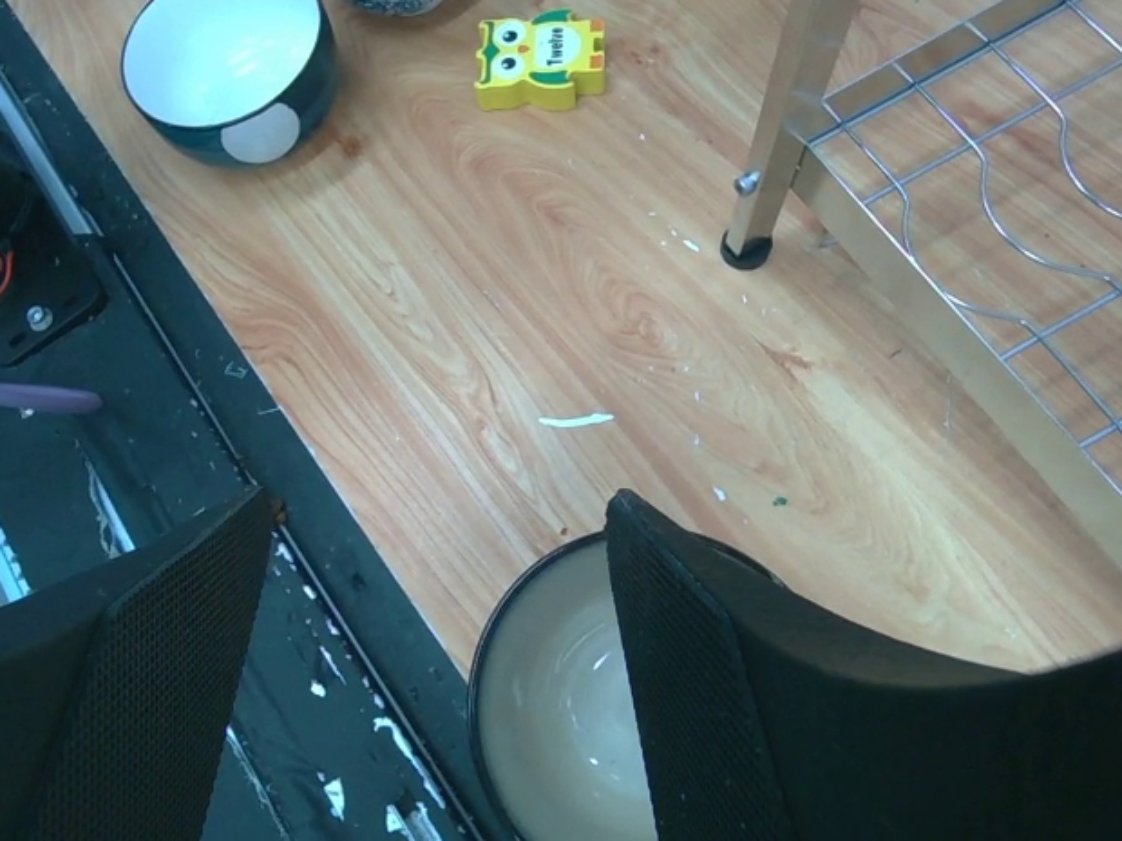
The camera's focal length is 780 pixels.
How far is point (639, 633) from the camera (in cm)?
11.8
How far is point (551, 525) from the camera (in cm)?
34.9
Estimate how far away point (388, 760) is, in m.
0.328
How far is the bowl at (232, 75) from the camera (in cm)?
41.0
